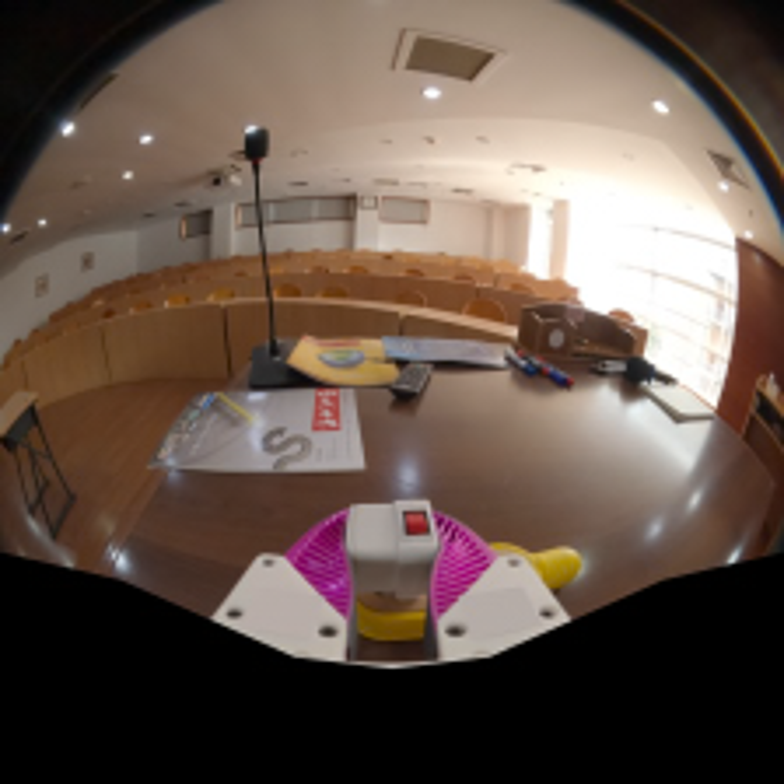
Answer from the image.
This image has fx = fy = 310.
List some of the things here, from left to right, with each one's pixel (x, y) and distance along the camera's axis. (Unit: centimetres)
- black gooseneck microphone: [267, 369]; 52.4 cm
- black remote control: [411, 379]; 51.7 cm
- marker pen: [558, 376]; 59.2 cm

